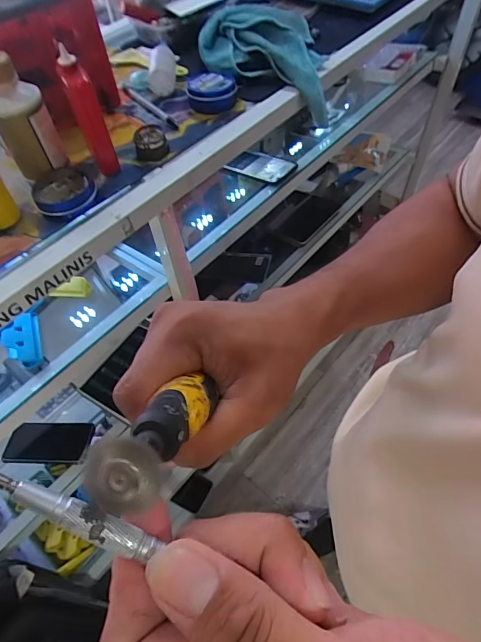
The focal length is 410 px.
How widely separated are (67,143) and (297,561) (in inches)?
20.65

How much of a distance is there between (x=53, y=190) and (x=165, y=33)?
0.336 meters

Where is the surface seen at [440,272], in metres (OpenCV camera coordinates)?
(0.157, -0.038, 0.321)

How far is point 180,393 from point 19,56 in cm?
49.8

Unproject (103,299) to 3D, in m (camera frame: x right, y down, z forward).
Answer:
(-0.303, -0.048, 0.906)

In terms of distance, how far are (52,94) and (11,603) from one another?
68.0 centimetres

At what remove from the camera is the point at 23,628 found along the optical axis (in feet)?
1.923

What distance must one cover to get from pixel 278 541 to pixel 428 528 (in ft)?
0.441

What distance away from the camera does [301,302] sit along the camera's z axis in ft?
0.863

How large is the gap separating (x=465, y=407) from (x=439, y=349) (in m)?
0.048

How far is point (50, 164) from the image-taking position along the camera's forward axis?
0.419m

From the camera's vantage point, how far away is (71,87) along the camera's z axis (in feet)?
1.249

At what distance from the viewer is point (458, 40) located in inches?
37.39

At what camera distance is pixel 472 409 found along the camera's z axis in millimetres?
194

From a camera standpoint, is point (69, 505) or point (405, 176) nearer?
point (69, 505)

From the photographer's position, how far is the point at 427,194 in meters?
0.351

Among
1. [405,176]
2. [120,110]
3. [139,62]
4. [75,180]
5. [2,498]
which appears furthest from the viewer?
[405,176]

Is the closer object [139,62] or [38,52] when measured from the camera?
[38,52]

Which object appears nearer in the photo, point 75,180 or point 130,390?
point 130,390

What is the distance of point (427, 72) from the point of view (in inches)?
38.68

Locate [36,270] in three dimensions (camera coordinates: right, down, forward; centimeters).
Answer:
(-18.9, -4.7, 38.0)

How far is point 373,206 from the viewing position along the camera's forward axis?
1.330 m

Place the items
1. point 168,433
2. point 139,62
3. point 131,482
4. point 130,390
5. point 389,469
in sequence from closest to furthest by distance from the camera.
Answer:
point 131,482
point 168,433
point 130,390
point 389,469
point 139,62
